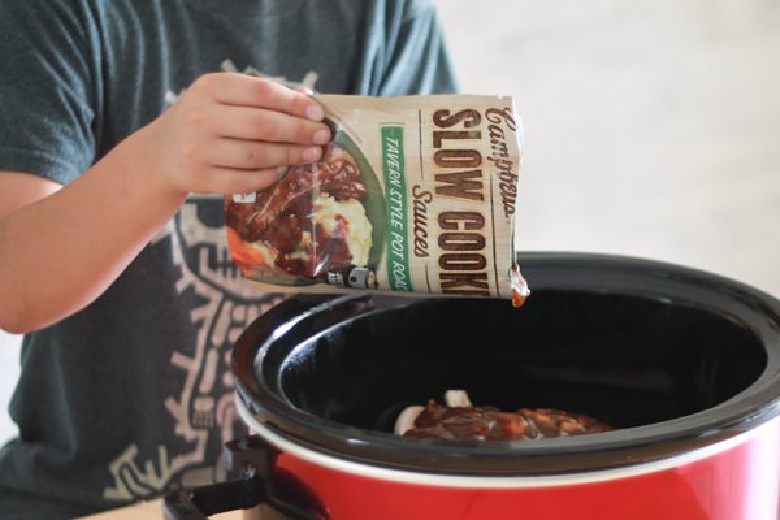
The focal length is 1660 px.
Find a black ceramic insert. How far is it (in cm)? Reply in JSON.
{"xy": [531, 359], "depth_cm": 109.7}
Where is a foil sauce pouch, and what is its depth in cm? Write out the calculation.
Position in the image: (394, 202)
Edge pixels: (228, 241), (516, 173)
Span in pixels = √((516 - 228)² + (241 - 173)²) = 296 px
Real span ≈ 16.7 cm
Distance = focal length × real span / span in pixels = 1660 × 16.7 / 296 = 93.7 cm
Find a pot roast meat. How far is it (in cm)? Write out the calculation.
Position in the image: (501, 424)
Edge pixels: (404, 432), (610, 427)
Span in pixels = √((610 - 404)² + (432 - 427)²) = 206 px
Real span ≈ 12.4 cm
Distance = focal length × real span / span in pixels = 1660 × 12.4 / 206 = 99.9 cm
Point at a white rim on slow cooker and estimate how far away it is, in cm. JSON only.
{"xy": [510, 480], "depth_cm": 82.3}
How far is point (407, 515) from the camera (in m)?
0.843
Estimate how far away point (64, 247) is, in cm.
111.7
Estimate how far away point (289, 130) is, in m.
0.936
